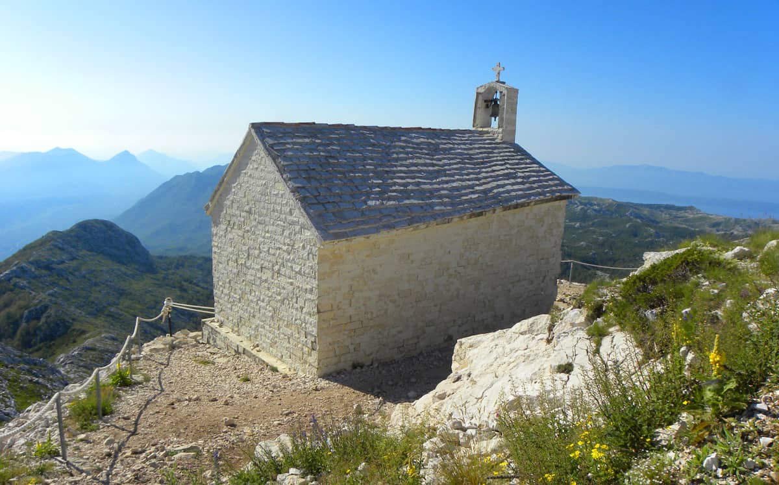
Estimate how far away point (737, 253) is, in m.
6.590
